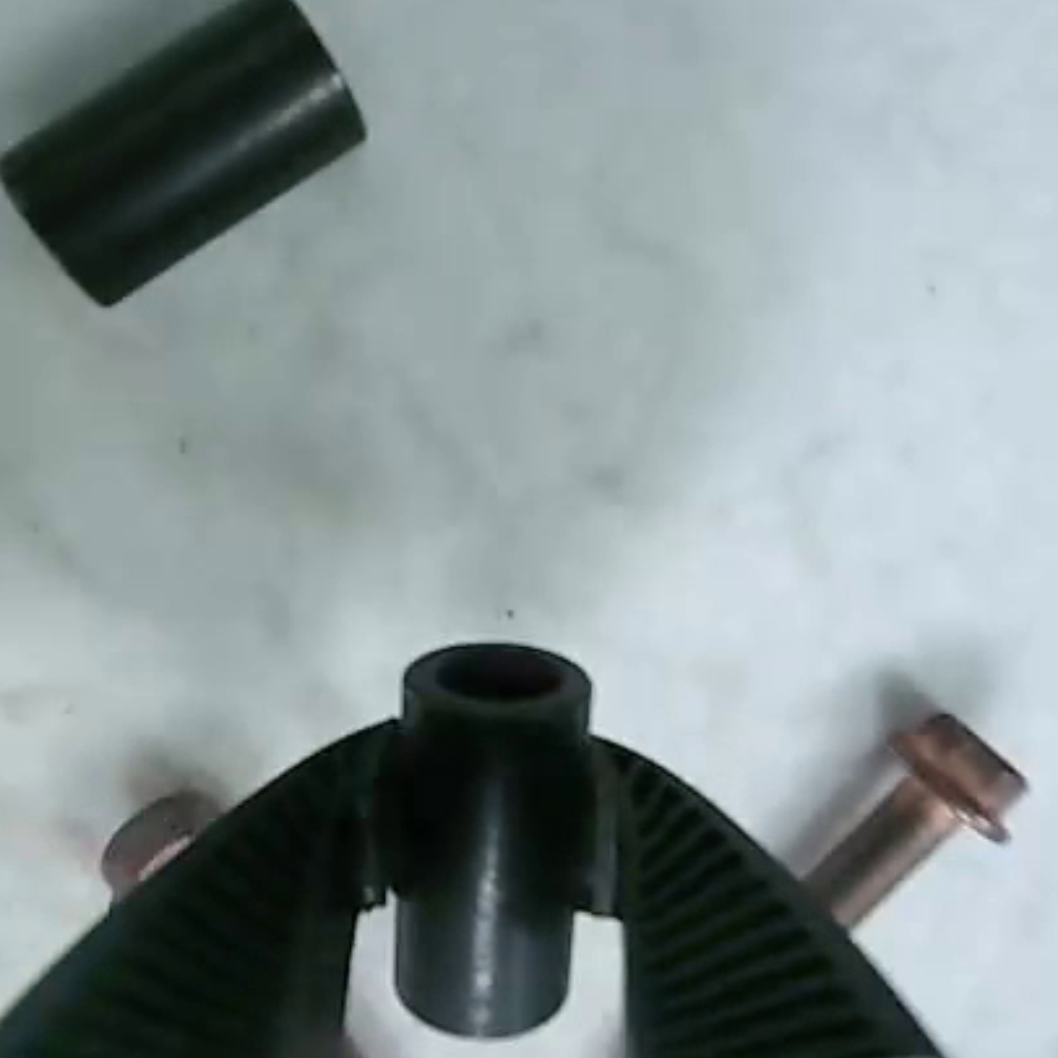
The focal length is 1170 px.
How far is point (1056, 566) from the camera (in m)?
0.153
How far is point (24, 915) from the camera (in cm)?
14.2
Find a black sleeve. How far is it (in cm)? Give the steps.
Position in the image: (493, 843)
Edges: (496, 644), (496, 1038)
Size in the image = 1038 - 644 = 394 px
True size ≈ 3.9 cm
Distance from the camera = focal length * true size / size in the image = 1170 * 3.9 / 394 = 11.6 cm
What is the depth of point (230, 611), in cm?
13.5
